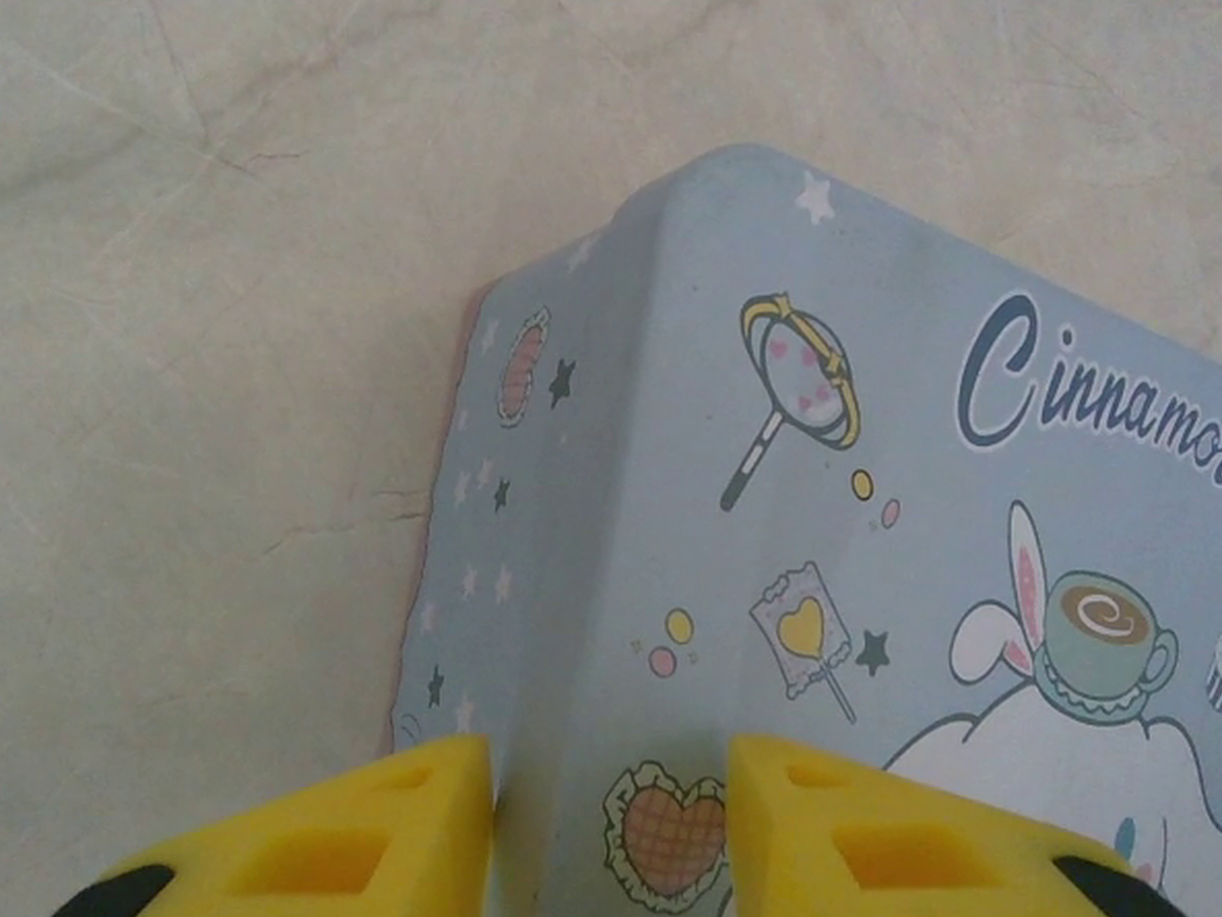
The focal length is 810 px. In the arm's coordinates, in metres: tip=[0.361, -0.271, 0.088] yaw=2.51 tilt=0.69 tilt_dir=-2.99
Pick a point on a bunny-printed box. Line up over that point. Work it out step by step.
Bunny-printed box: at (799, 469)
Where the gripper would land: (608, 778)
Gap right in the picture ~ 0.021 m
Gap up in the picture ~ 0.035 m
Picture right, in the arm's axes = (cos(yaw), sin(yaw)) = (cos(2.51), sin(2.51)) = (-0.807, 0.590)
Picture up, in the arm's axes = (-sin(yaw), cos(yaw)) = (-0.590, -0.807)
Move = gap right * picture right + gap up * picture up = 0.021 * (-0.807, 0.590) + 0.035 * (-0.590, -0.807) = (-0.038, -0.016) m
Goal = tip + move = (0.361, -0.271) + (-0.038, -0.016) = (0.323, -0.287) m
Distance to move = sqrt((-0.038)**2 + (-0.016)**2) = 0.041 m
Lined up already (within 0.02 m)? 0.041 >= 0.02, so no
